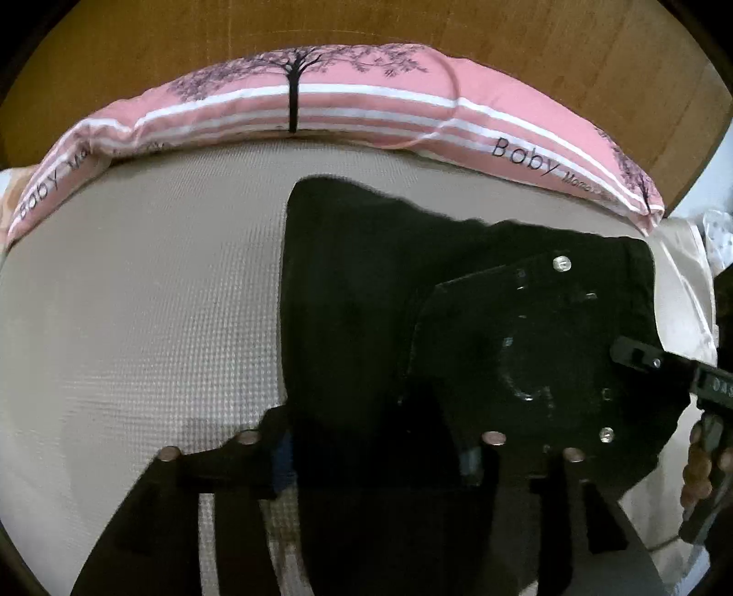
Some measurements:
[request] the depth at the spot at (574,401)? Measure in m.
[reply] 0.119
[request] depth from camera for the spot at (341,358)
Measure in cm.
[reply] 10.4
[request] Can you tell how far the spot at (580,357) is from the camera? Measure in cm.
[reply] 12.7
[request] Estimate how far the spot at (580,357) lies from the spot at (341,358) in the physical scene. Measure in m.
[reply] 0.135
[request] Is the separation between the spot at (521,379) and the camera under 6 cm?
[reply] no
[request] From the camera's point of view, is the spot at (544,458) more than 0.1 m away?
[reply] no
